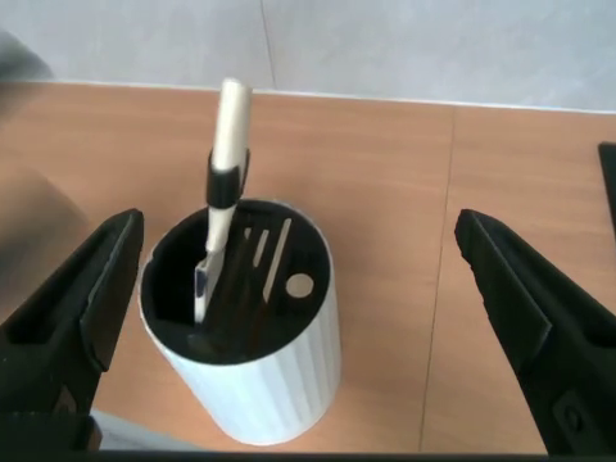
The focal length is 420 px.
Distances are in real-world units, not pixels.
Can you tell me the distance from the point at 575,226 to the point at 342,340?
0.333 meters

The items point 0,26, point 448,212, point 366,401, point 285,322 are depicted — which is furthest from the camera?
point 0,26

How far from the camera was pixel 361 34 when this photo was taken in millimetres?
630

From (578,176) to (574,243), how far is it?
0.110 m

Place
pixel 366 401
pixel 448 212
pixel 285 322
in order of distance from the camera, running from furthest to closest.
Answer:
1. pixel 448 212
2. pixel 366 401
3. pixel 285 322

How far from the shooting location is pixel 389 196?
24.37 inches

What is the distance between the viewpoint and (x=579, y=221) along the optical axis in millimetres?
561

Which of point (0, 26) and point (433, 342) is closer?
point (433, 342)

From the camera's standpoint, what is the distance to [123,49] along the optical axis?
767 mm

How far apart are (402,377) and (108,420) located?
322mm

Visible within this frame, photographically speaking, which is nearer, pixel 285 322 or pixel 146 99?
pixel 285 322

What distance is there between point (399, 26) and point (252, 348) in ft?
1.703

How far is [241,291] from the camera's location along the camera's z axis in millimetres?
305

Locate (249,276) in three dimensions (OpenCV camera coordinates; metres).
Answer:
(-0.045, 0.034, 0.311)

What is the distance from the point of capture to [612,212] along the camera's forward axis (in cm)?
55.1

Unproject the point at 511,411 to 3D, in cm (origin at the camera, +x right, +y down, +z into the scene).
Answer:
(19.4, 17.3, 42.0)

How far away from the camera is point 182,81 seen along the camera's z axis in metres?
0.791

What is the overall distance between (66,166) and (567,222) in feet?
2.726

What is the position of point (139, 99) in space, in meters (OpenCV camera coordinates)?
(-0.346, -0.269, 0.826)

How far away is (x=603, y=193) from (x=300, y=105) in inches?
18.21

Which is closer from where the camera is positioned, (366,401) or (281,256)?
(281,256)

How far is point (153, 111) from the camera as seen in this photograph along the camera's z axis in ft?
2.634

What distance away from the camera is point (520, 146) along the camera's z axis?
0.633 metres
